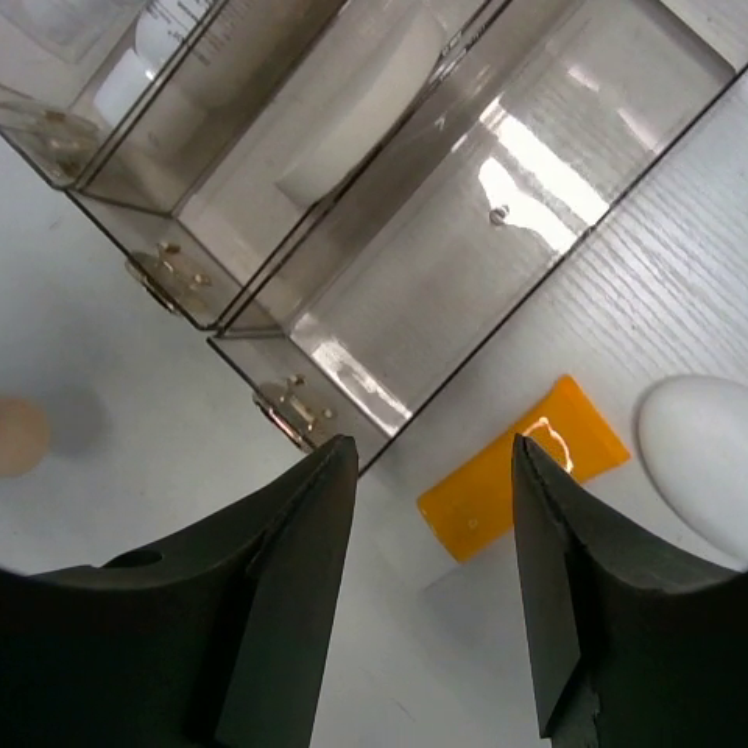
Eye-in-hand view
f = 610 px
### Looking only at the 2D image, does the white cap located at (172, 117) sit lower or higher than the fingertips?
Higher

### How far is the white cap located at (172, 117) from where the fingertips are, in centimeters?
Roughly 19.4cm

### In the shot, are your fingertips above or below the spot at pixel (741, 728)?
Above

